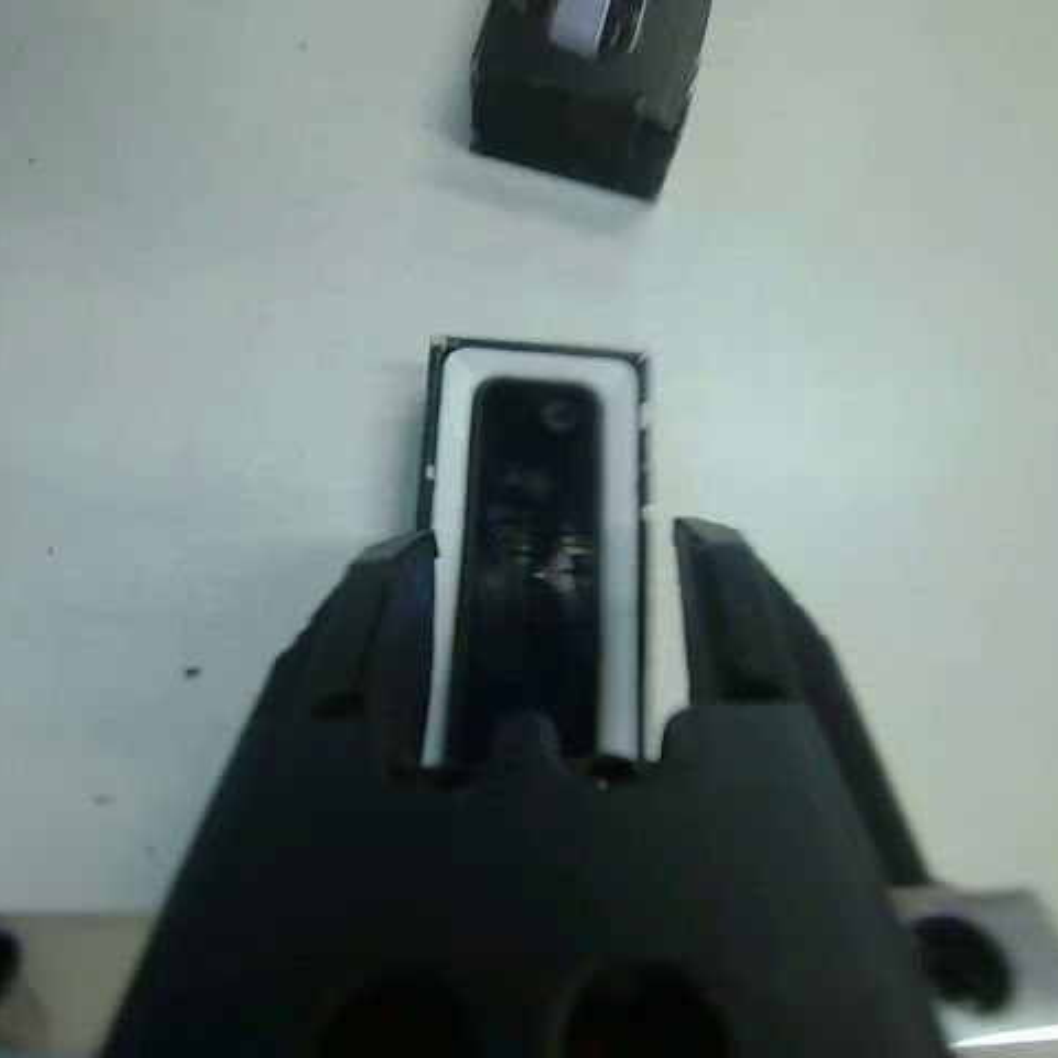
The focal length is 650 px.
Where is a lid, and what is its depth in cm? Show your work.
Pixel: (587, 78)
Endpoints: (475, 50), (689, 104)
Apparent size = √((689 - 475)² + (104 - 50)²) = 221 px
Physical size ≈ 5.3 cm
Distance = focal length × physical size / apparent size = 650 × 5.3 / 221 = 15.6 cm
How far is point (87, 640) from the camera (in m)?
0.140
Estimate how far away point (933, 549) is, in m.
0.170
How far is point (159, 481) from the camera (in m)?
0.150
